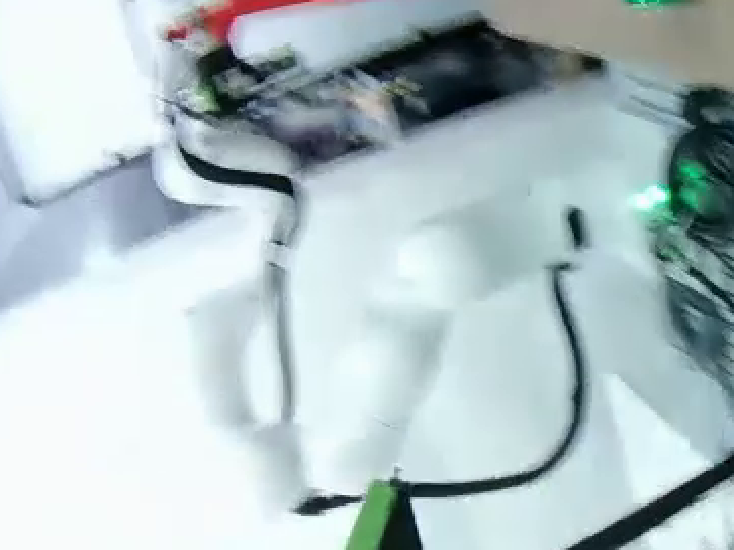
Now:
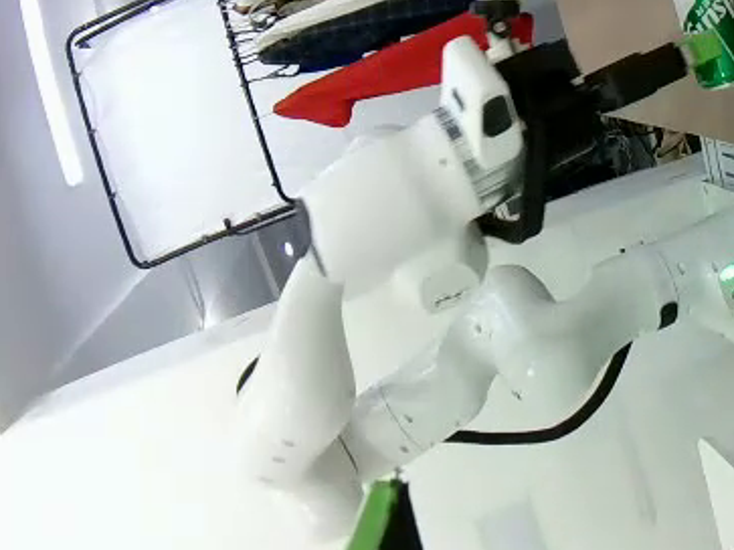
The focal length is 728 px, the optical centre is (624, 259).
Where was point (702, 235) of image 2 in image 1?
[609, 163]
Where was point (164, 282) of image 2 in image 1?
[43, 217]
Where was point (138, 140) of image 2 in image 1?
[15, 70]
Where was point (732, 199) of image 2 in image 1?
[643, 127]
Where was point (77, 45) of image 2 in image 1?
out of view
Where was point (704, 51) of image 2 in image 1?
out of view
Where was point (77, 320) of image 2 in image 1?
out of view
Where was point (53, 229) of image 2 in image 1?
out of view
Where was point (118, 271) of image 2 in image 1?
out of view
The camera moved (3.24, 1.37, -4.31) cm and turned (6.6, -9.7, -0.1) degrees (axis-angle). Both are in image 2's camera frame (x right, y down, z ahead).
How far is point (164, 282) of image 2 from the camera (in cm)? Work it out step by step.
Match in image 1: (43, 217)
Lens distortion: too large to triangulate
Depth by eye ≈ 331.7 cm
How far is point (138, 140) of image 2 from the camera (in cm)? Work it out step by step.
Match in image 1: (15, 70)
Lens distortion: too large to triangulate
Depth by eye ≈ 229.2 cm
